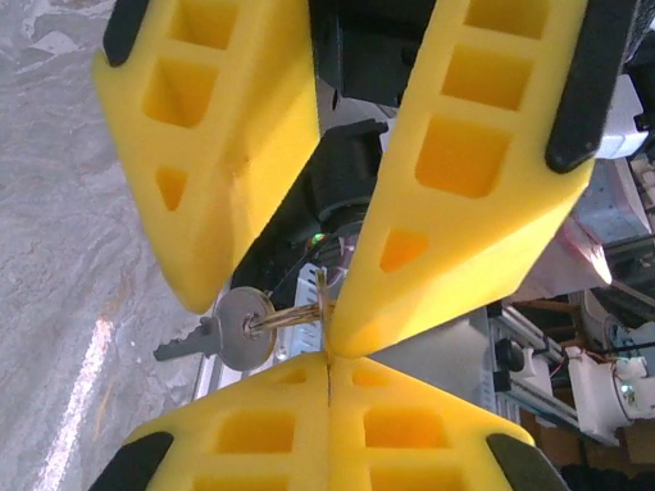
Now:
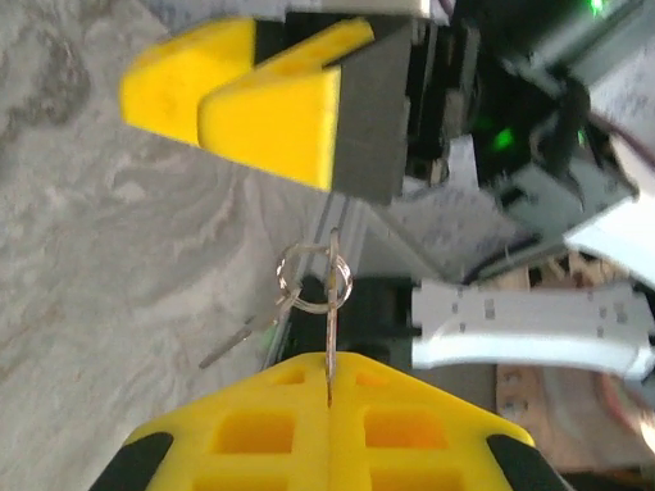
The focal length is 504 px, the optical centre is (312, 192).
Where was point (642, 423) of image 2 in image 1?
[593, 255]
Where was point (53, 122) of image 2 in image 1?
out of view
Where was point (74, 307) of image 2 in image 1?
[13, 175]
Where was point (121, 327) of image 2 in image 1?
[72, 194]
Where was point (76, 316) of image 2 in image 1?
[16, 184]
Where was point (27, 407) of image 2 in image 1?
out of view
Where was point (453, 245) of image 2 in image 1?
hidden
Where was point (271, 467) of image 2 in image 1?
on the gripper
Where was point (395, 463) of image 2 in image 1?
on the gripper
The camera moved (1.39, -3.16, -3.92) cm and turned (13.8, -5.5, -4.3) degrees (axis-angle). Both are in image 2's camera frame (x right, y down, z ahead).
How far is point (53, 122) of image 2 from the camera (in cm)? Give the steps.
Same point in image 1: out of view, so can't triangulate
Depth ≈ 43.9 cm
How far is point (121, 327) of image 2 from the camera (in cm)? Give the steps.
Same point in image 1: (72, 194)
Lens distortion: small
Corrected for the turn = (72, 194) rotated by (-13.8, 5.5, 4.3) degrees = (120, 299)
Disparity in y = 299 − 327 = -28 px
Pixels from centre = 299 − 192 = 107 px
Depth = (focal length × move down − pixels from centre × move ahead) ÷ disparity = (504 × (-3.16) − 107 × (-3.92)) ÷ (-28) = (-1592.64 − (-419.44)) ÷ (-28) = -1173.2 ÷ (-28) = 41.9 cm
